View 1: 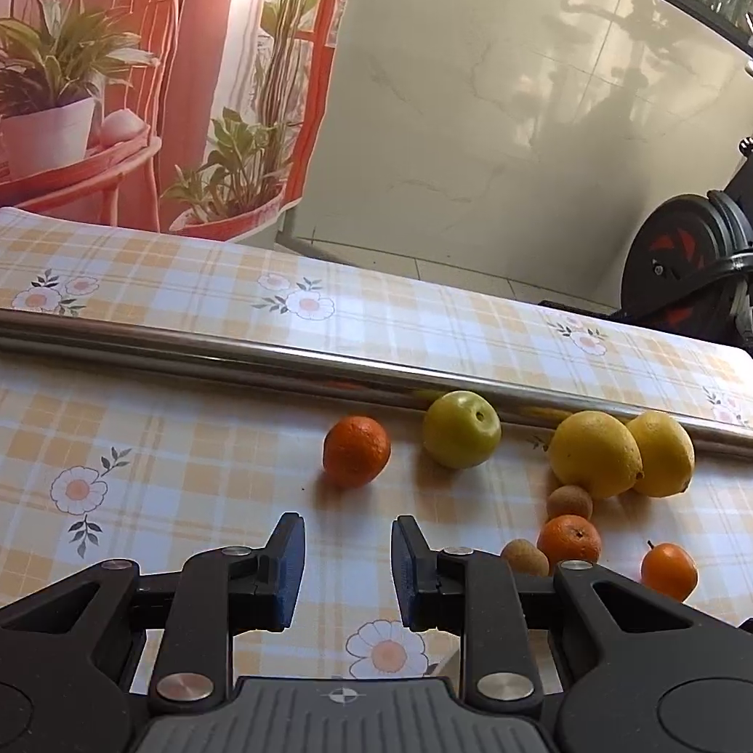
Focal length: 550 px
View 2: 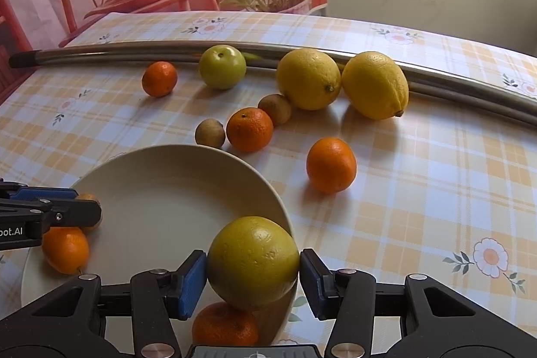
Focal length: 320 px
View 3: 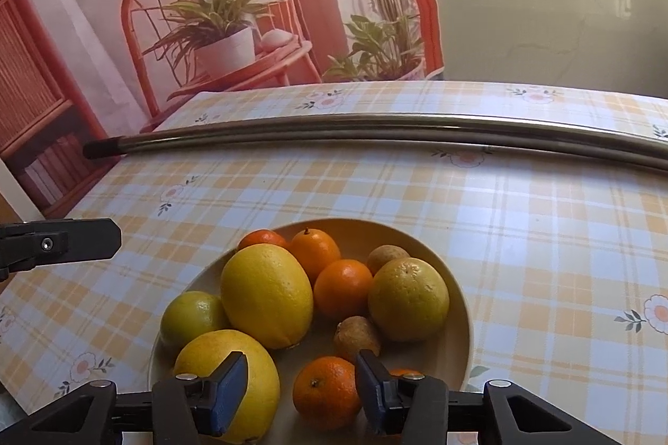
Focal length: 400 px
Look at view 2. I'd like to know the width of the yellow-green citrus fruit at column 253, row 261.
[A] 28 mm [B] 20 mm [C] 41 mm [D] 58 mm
[C]
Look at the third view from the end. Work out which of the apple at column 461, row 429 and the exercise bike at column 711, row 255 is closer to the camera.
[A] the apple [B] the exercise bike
[A]
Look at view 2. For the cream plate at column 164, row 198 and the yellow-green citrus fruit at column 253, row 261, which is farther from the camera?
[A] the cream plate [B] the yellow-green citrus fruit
[A]
